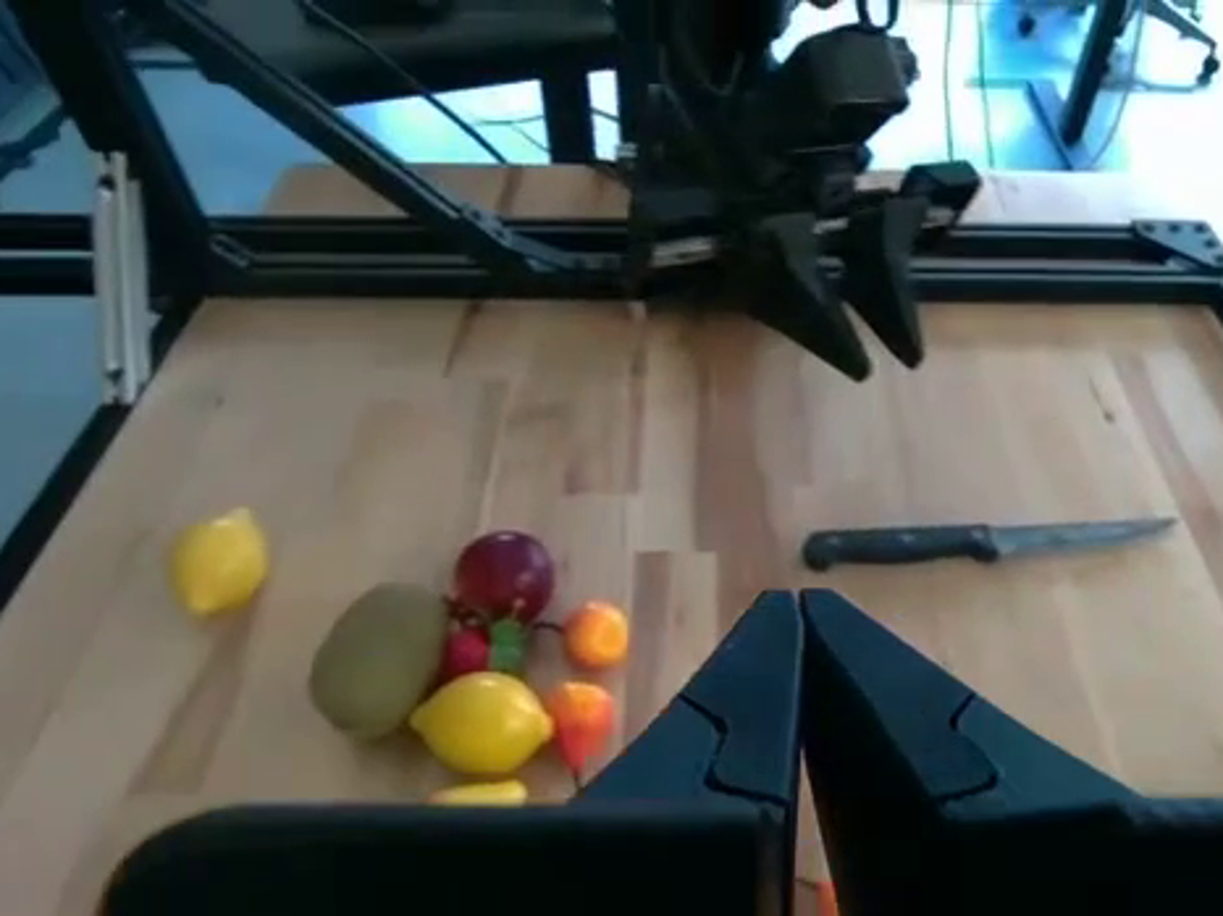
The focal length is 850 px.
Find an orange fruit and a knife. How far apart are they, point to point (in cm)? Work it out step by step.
Orange fruit: pixel (597, 628), depth ≈ 39.7 cm
Knife: pixel (988, 541), depth ≈ 45.6 cm
Offset in the image plane ≈ 20.4 cm
Depth offset = 45.6 − 39.7 = 5.9 cm
Distance = √(offset in the image plane² + depth offset²) = √(20.4² + 5.9²) = 21.2 cm
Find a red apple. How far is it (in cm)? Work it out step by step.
Position in the image: (505, 565)
Opposite edges: (455, 568), (551, 581)
Size in the image = √((551 − 455)² + (581 − 568)²) = 97 px
Actual size ≈ 4.5 cm
Depth = focal length × actual size ÷ size in the image = 850 × 4.5 ÷ 97 = 39.4 cm
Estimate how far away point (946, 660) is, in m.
0.417
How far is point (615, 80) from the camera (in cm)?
82.9
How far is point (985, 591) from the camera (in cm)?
44.4
